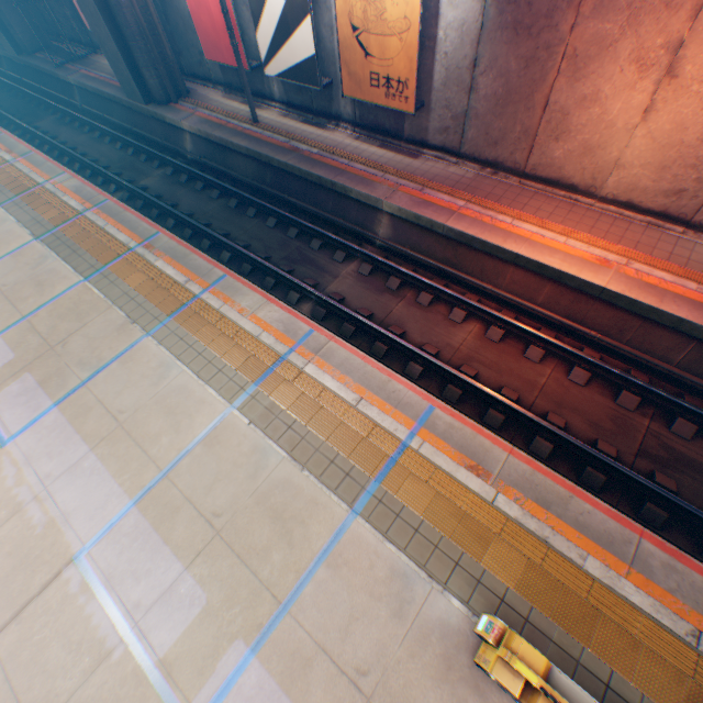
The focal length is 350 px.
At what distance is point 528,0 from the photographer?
7418mm

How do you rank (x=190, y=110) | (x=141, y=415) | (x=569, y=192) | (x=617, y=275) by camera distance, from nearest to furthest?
(x=141, y=415)
(x=617, y=275)
(x=569, y=192)
(x=190, y=110)

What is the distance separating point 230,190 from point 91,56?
53.0 ft

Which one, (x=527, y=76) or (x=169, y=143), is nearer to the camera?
(x=527, y=76)

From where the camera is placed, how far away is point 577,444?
6.78 meters

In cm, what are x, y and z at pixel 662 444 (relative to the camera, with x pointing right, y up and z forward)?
(620, -185, 700)

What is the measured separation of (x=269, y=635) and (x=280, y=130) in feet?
48.1

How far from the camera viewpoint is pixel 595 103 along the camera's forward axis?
7875 millimetres

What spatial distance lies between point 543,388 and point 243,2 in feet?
50.4

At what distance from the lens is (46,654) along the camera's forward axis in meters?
4.90

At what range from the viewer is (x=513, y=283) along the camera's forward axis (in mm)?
9062

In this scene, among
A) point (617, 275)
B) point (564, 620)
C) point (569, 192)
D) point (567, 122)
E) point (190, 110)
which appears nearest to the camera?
point (564, 620)

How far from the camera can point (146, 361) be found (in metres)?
7.57

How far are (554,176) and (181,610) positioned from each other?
12318 millimetres

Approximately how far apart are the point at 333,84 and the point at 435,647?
14.8 m

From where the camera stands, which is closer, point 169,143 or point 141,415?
point 141,415

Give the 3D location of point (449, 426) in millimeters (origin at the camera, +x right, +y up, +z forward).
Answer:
(1757, -1345, 6281)

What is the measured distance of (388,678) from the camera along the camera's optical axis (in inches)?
177

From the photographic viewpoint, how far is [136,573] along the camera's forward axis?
5359mm

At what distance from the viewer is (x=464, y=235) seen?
9.18 meters

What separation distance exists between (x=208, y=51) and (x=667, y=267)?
1678 cm

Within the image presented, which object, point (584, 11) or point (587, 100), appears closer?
point (584, 11)

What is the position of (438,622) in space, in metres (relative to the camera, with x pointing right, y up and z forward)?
(1.18, -3.66, 4.75)
